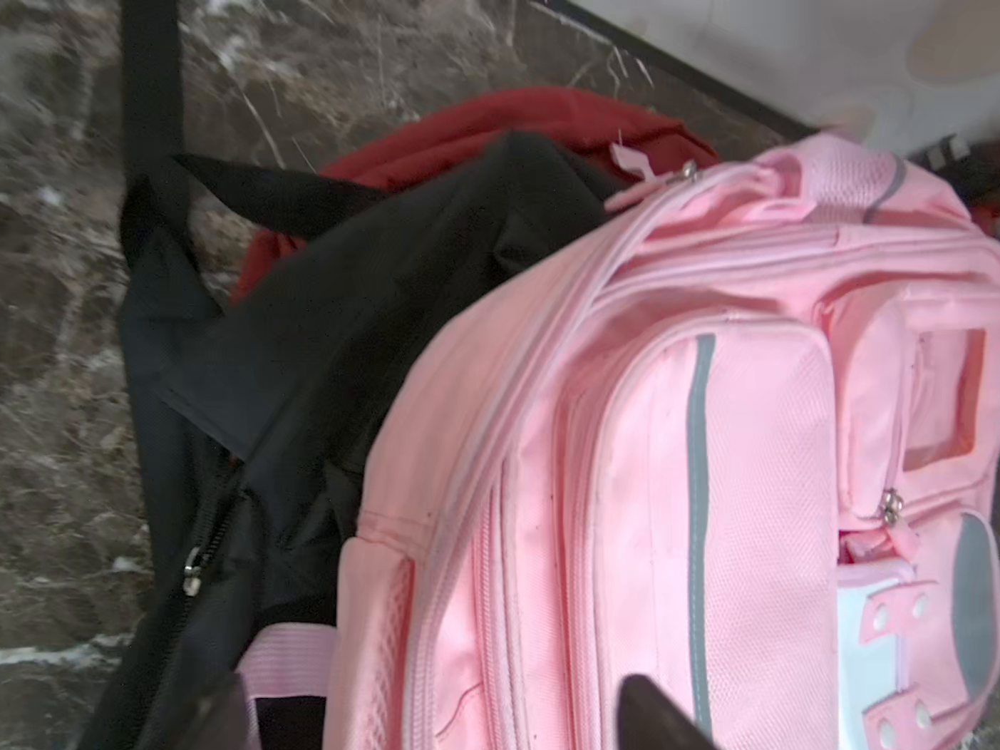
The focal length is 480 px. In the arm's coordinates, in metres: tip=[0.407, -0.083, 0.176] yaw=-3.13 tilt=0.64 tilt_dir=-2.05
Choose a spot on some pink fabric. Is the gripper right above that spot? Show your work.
Pink fabric: at (801, 283)
Going straight down, the gripper lands at: (385, 637)
Gap right in the image ≈ 0.166 m
Gap up in the image ≈ 0.110 m
Image right, in the arm's axes = (cos(yaw), sin(yaw)) = (cos(-3.13), sin(-3.13)) = (-1.000, -0.012)
Image up, in the arm's axes = (-sin(yaw), cos(yaw)) = (0.012, -1.000)
Move = gap right × image right + gap up × image up = 0.166 × (-1.000, -0.012) + 0.110 × (0.012, -1.000) = (-0.165, -0.112) m
Goal = tip + move = (0.407, -0.083) + (-0.165, -0.112) = (0.242, -0.195) m
Distance to move = √((-0.165)² + (-0.112)²) = 0.199 m
Lined up (within 0.02 m)? 0.199 ≥ 0.02, so no
